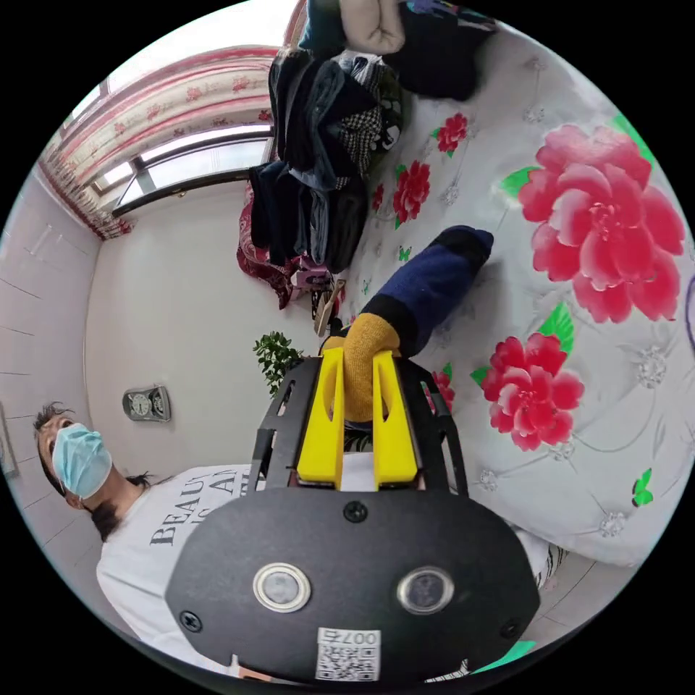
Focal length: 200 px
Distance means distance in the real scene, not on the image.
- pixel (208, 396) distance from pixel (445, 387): 1660 millimeters.
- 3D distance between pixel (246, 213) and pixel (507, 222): 1558 millimeters.
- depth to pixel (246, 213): 1140 millimeters.
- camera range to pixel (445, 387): 312 millimeters.
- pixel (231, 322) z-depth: 1437 millimeters.
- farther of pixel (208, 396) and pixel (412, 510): Pixel (208, 396).
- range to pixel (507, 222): 164 millimeters.
